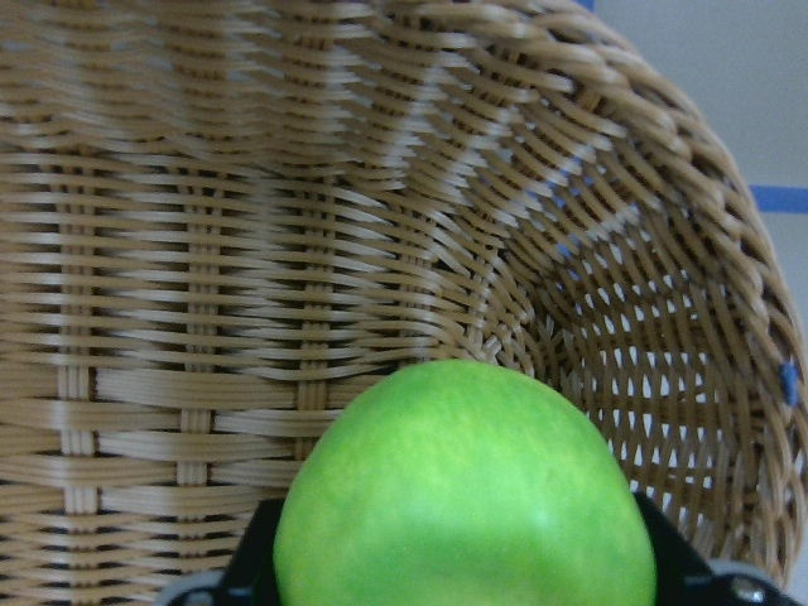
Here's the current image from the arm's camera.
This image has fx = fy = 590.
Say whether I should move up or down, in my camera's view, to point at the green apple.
Up.
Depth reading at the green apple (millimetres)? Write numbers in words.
One hundred fourteen millimetres.
